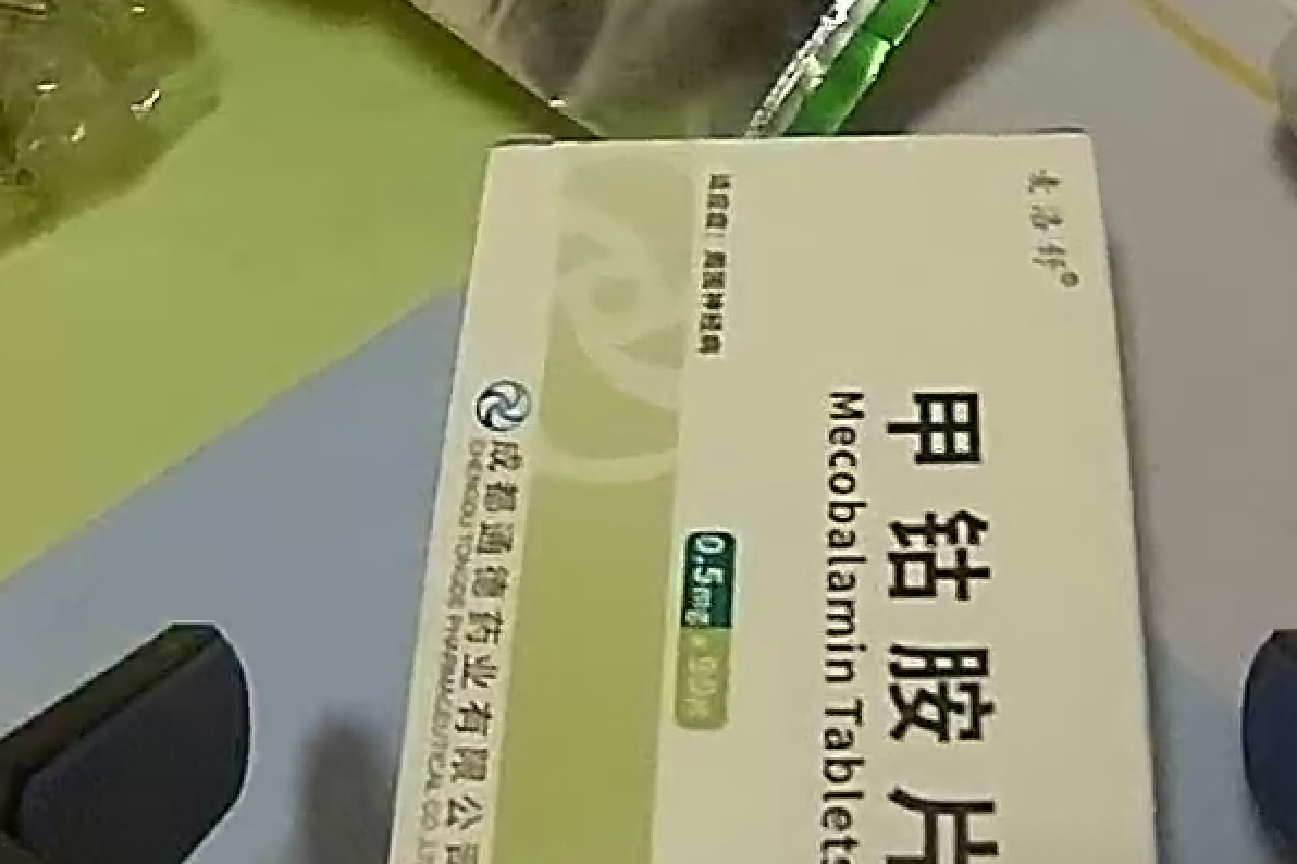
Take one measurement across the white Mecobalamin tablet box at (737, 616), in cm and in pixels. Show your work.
True span ≈ 7.1 cm
Opposite edges: (420, 603), (1144, 633)
Span in pixels = sqrt((1144 - 420)^2 + (633 - 603)^2) = 725 px
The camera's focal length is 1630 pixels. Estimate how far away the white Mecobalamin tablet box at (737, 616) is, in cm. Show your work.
Distance from the camera = focal length * true span / span in pixels = 1630 * 7.1 / 725 = 16.0 cm
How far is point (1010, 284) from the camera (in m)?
0.174
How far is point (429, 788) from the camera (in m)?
0.146
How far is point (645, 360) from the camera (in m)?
0.172
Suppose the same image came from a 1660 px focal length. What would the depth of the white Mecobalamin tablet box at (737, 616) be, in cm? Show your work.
Distance from the camera = focal length * true span / span in pixels = 1660 * 7.1 / 725 = 16.3 cm
